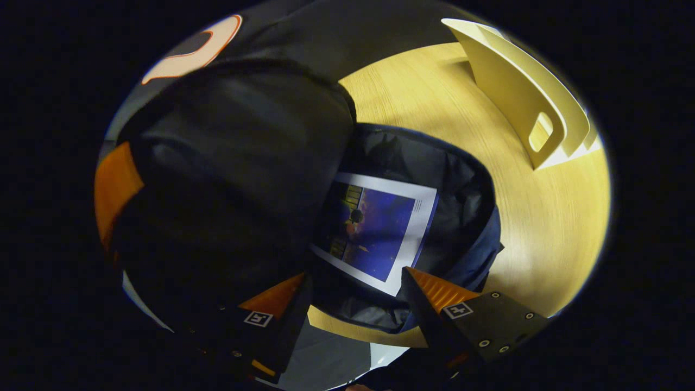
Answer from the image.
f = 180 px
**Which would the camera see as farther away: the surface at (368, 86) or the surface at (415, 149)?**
The surface at (368, 86)

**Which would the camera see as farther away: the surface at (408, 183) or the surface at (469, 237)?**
The surface at (408, 183)

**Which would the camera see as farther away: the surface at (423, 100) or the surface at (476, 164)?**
The surface at (423, 100)

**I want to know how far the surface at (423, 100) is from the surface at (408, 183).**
21.0 cm

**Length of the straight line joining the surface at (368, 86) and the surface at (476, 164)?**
35.7 cm

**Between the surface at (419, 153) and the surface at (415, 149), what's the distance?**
0.8 cm

